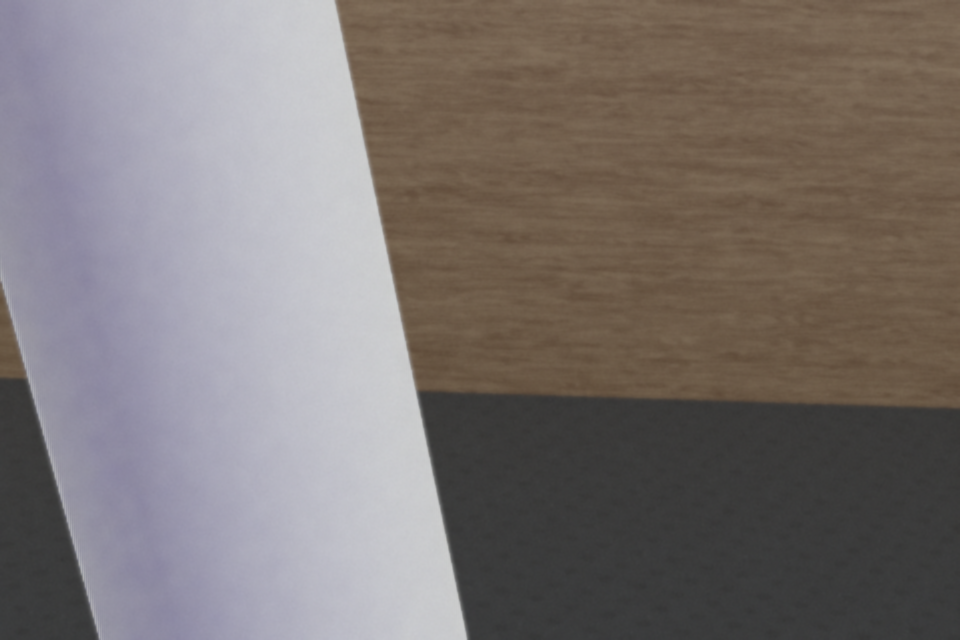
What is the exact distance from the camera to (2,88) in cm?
39.1

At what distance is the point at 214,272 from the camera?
1.308 feet

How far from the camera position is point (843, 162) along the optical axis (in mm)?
3468

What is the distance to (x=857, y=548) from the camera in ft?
9.779

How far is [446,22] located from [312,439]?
3078 mm

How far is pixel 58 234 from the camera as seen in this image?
1.308 ft

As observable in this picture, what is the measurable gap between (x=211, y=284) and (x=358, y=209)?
3.8 centimetres

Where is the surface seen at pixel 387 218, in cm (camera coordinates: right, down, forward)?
(-15.8, -17.3, 355.3)

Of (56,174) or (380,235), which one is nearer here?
(56,174)

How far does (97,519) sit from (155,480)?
0.021 metres

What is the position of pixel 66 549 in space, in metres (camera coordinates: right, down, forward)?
(-0.587, 0.326, 2.952)

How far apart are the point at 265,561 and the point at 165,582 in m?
0.022

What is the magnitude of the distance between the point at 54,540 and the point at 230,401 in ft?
8.705

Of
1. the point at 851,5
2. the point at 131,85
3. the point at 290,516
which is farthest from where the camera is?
the point at 851,5

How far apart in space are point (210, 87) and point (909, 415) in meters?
3.249

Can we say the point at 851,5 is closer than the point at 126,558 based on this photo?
No

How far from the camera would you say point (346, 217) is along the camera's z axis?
1.368ft

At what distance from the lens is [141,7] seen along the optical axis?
0.381 meters

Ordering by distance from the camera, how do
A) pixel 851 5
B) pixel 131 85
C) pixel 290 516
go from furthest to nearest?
pixel 851 5, pixel 290 516, pixel 131 85

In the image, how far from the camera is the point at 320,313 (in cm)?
41.1

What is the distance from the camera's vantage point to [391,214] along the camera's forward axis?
3.551 meters

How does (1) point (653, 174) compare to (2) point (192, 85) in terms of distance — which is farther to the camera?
(1) point (653, 174)

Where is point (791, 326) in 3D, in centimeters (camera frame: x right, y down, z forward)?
(53.3, 1.1, 355.6)
